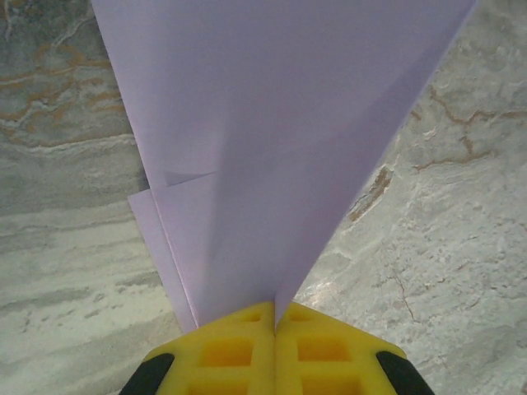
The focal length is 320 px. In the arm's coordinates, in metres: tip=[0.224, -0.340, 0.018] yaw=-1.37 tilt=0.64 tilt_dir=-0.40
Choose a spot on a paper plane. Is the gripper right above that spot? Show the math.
Paper plane: pixel (272, 123)
Going straight down, the gripper lands at: (268, 316)
Offset right in the image: about 0.000 m
Offset up in the image: about 0.057 m
Image right, in the arm's axes = (cos(yaw), sin(yaw)) = (cos(-1.37), sin(-1.37)) = (0.199, -0.980)
Image up, in the arm's axes = (-sin(yaw), cos(yaw)) = (0.980, 0.199)
Move = offset right * image right + offset up * image up = 0.000 * (0.199, -0.980) + 0.057 * (0.980, 0.199) = (0.056, 0.011) m
New position = tip + move = (0.224, -0.340) + (0.056, 0.011) = (0.280, -0.329) m
Distance to move = sqrt(0.056^2 + 0.011^2) = 0.057 m
Lined up (within 0.02 m)? 0.057 >= 0.02, so no
